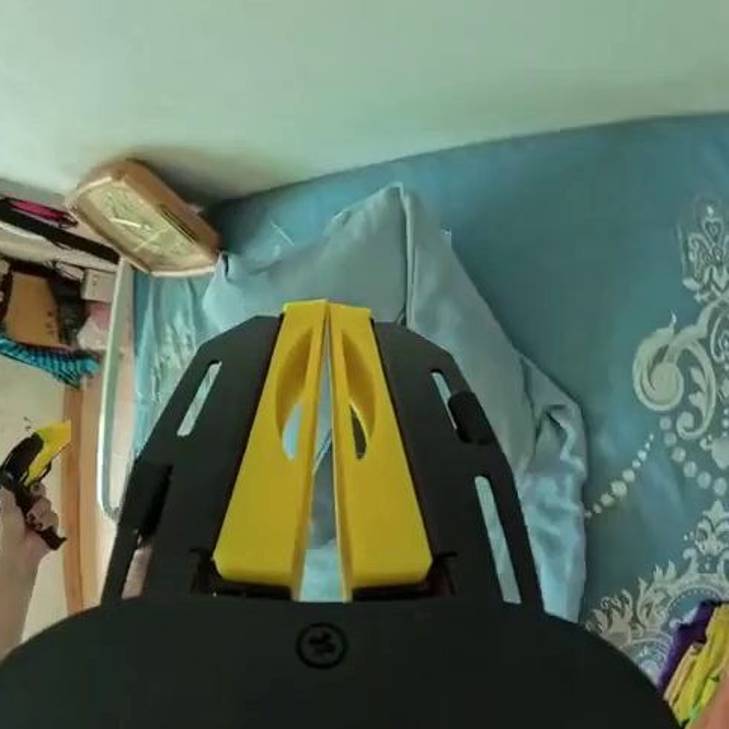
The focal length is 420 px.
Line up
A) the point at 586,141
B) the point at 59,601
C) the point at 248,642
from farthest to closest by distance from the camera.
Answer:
the point at 59,601 → the point at 586,141 → the point at 248,642

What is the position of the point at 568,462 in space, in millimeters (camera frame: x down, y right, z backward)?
(149, 302, -587)

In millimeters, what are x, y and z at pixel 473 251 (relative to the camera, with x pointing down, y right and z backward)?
(-185, 183, -677)

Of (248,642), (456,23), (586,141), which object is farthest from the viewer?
(586,141)

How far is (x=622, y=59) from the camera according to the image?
418 millimetres

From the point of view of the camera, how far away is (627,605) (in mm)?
522

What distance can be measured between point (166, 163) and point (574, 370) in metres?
0.88

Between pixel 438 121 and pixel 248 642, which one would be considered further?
pixel 438 121

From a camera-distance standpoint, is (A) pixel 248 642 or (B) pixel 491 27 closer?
(A) pixel 248 642

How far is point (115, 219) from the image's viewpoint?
89.0cm

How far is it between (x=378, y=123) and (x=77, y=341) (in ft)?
7.27

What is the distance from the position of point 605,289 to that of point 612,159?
0.689ft

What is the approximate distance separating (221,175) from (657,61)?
0.86 metres

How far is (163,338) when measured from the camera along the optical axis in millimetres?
1131

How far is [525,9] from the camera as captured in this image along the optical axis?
370 millimetres

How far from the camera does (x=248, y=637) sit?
0.05 metres

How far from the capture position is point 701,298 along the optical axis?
0.49 metres

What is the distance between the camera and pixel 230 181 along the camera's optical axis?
2.896ft

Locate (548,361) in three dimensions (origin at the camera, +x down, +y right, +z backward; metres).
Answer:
(0.000, 0.278, -0.611)

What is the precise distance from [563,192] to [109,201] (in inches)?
37.07

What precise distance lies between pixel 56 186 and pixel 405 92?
3.018 ft

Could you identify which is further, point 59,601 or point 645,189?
point 59,601

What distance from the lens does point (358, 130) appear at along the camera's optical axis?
2.182 feet
